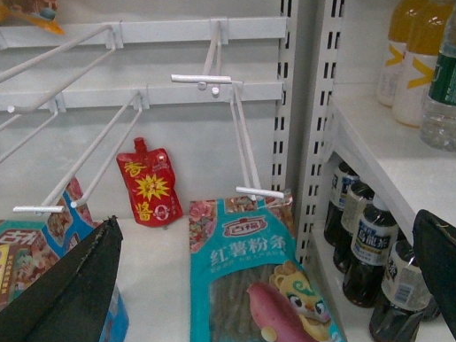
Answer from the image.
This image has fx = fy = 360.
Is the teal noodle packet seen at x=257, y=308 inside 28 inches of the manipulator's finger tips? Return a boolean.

true

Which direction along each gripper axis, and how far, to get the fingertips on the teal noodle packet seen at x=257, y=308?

right 1.0 inches / down 13.4 inches / forward 8.8 inches

